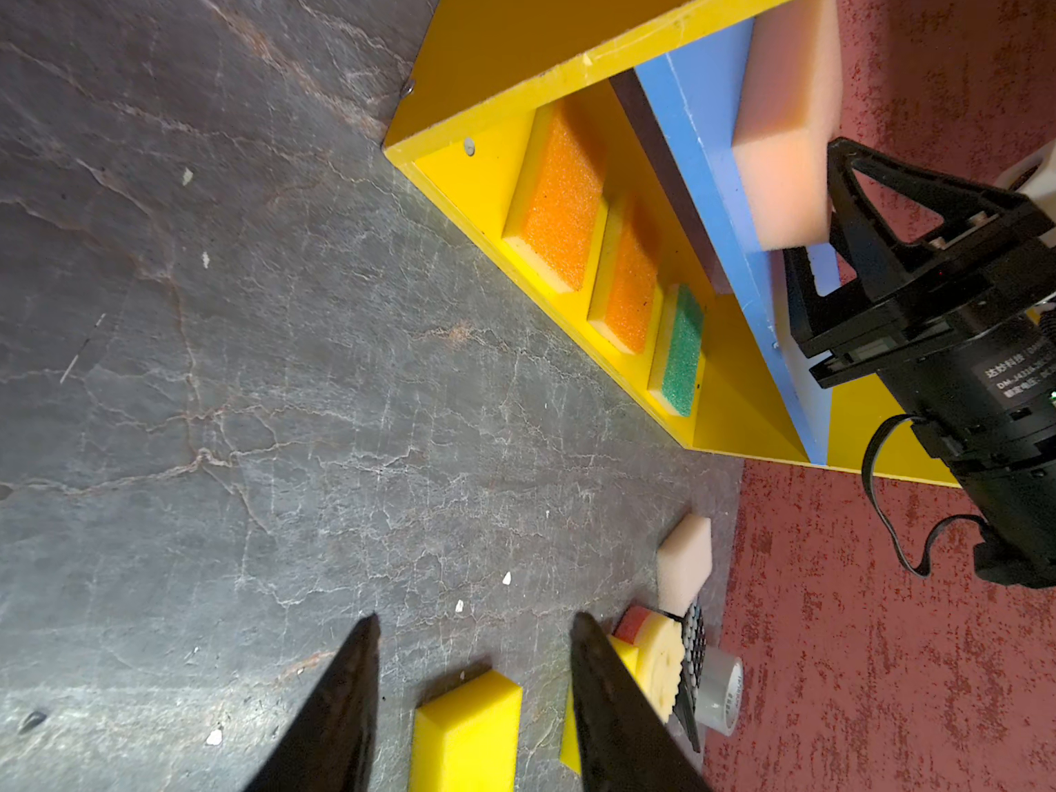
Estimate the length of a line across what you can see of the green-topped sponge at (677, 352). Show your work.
Physical size ≈ 12.4 cm
Endpoints: (667, 410), (689, 291)
Apparent size = √((689 − 667)² + (410 − 291)²) = 121 px
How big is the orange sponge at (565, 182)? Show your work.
Physical size ≈ 10.7 cm
Endpoints: (540, 276), (582, 123)
Apparent size = √((582 − 540)² + (276 − 123)²) = 159 px
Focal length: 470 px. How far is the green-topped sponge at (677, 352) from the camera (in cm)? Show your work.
Depth = focal length × physical size / apparent size = 470 × 12.4 / 121 = 48.2 cm
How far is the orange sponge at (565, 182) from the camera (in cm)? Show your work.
Depth = focal length × physical size / apparent size = 470 × 10.7 / 159 = 31.6 cm
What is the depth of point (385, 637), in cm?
25.4
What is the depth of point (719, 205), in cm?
20.5
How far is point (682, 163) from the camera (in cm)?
19.2
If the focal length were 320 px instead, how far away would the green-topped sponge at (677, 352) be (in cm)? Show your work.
Depth = focal length × physical size / apparent size = 320 × 12.4 / 121 = 32.8 cm
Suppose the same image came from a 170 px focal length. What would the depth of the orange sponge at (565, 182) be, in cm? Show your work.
Depth = focal length × physical size / apparent size = 170 × 10.7 / 159 = 11.4 cm
